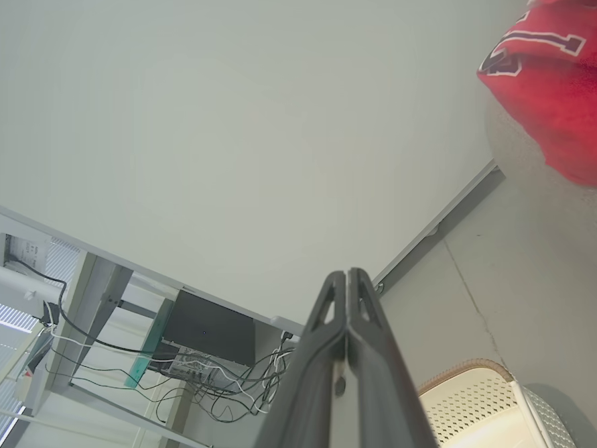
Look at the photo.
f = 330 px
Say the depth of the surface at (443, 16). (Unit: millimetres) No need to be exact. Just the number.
590
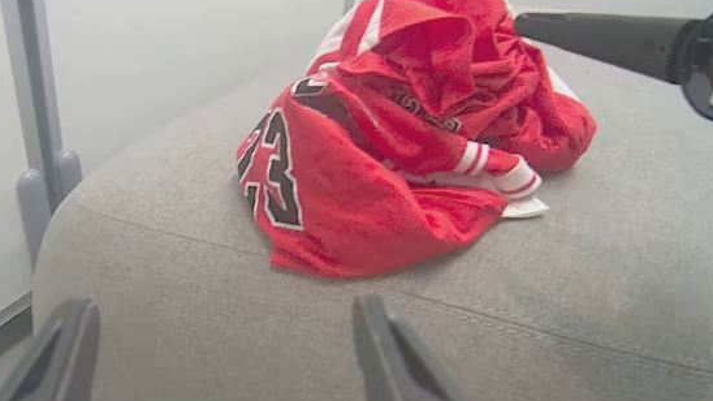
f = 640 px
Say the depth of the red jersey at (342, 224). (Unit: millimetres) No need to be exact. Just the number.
387
